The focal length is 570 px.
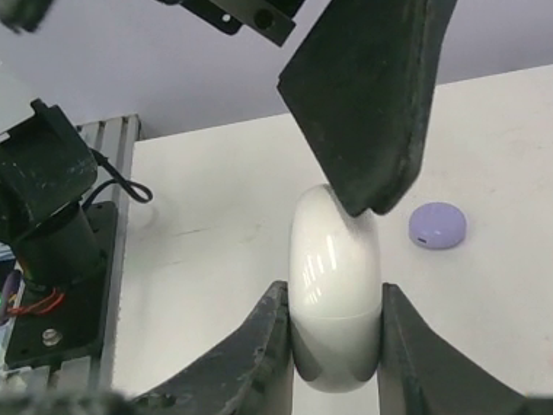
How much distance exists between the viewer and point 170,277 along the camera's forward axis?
49.3cm

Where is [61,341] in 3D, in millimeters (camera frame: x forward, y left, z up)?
(443, 161, -101)

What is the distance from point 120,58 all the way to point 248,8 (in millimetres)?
609

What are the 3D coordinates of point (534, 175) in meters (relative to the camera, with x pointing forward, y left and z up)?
(0.531, -0.253, 0.032)

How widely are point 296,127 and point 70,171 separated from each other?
302mm

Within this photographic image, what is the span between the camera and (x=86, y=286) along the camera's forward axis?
19.31 inches

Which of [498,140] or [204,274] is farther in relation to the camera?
[498,140]

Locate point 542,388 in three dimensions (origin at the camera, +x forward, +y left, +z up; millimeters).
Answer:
(343, -171, -116)

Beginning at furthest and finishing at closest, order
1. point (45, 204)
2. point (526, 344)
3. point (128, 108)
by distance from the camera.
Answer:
point (128, 108) > point (45, 204) > point (526, 344)

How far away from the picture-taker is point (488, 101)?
66.8 centimetres

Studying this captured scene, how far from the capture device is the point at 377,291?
0.389 feet

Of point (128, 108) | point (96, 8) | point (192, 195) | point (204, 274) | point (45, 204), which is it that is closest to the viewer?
point (45, 204)

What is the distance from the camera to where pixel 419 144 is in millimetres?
109

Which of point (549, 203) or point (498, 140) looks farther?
point (498, 140)

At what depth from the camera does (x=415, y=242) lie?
47.4 centimetres

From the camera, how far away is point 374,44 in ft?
0.419

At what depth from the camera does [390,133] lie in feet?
0.366

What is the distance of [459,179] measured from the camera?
0.543m

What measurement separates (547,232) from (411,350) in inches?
16.66

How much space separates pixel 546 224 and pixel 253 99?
17.48 inches

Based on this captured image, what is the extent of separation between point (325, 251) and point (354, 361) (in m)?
0.024

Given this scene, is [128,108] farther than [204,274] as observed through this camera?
Yes
